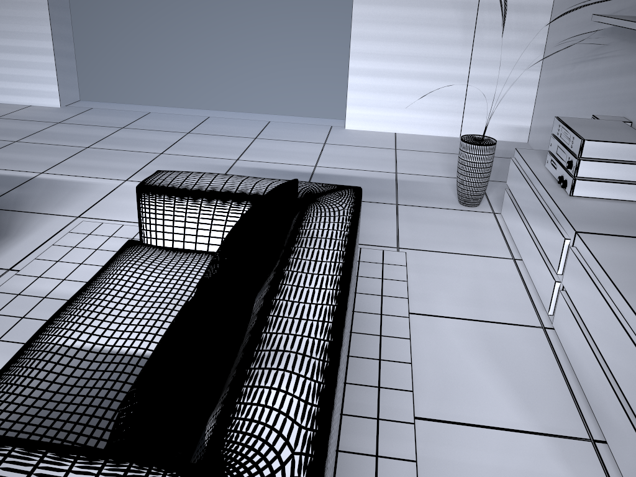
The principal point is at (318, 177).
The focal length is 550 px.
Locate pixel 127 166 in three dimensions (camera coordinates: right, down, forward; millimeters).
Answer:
(-1371, -83, 3944)

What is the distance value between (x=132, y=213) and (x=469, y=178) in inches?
80.0

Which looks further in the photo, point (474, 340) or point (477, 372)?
point (474, 340)

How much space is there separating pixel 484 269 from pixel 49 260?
7.00 ft

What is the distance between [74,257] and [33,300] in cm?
38

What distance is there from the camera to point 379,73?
4936 mm

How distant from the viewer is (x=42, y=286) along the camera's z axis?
2.43m

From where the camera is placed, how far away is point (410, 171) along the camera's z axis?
161 inches

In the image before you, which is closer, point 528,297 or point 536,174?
point 528,297

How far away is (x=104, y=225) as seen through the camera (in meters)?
3.03

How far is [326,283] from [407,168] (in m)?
2.74

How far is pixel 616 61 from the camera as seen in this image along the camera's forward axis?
323 centimetres

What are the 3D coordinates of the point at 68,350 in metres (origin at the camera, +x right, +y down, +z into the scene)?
(-0.72, 0.50, 1.58)

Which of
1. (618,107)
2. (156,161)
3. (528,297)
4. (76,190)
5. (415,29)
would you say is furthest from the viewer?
(415,29)

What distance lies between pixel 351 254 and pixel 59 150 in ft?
10.8

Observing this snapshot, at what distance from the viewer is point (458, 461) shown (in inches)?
64.8

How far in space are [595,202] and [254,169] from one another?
2.30 m

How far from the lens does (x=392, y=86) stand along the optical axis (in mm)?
4960

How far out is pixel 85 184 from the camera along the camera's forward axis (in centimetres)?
359

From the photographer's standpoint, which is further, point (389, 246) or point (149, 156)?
point (149, 156)

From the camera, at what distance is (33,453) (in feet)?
3.14

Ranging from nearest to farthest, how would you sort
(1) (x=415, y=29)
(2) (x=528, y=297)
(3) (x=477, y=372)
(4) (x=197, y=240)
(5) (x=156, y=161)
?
(3) (x=477, y=372) → (4) (x=197, y=240) → (2) (x=528, y=297) → (5) (x=156, y=161) → (1) (x=415, y=29)

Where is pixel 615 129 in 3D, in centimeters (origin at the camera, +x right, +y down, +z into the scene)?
(140, -23, 259)
